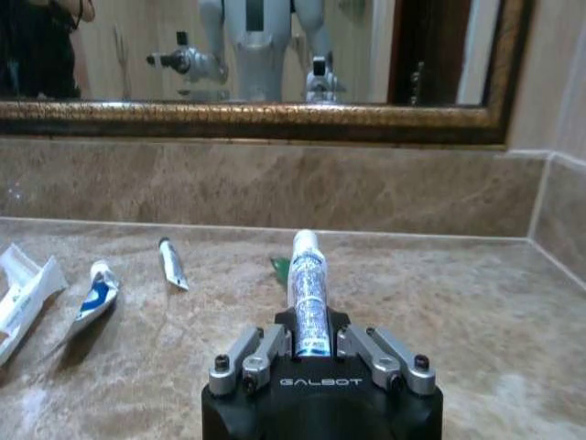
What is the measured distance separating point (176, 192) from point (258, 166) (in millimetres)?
140

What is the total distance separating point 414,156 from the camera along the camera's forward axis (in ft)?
1.448

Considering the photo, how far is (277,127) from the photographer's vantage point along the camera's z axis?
17.73 inches

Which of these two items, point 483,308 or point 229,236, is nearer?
point 483,308

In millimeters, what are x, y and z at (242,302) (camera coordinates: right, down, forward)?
(-62, 67, 348)

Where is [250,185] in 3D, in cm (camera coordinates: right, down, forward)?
(-7.0, -4.8, 46.8)

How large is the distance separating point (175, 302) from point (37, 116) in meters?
0.346

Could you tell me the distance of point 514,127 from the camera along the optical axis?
0.429 m

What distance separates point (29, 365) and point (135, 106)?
0.291m

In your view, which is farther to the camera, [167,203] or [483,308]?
[167,203]

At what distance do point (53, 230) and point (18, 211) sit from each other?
85 mm

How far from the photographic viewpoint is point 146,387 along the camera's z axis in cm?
26.0

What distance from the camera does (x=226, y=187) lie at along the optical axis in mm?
471

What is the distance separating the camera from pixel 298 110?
440 mm

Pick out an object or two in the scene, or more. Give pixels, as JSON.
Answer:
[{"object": "slim white tube", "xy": [309, 291]}]

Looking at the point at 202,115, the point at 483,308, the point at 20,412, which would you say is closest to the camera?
the point at 20,412

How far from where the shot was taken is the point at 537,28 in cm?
40.0

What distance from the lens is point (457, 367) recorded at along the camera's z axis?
271 millimetres
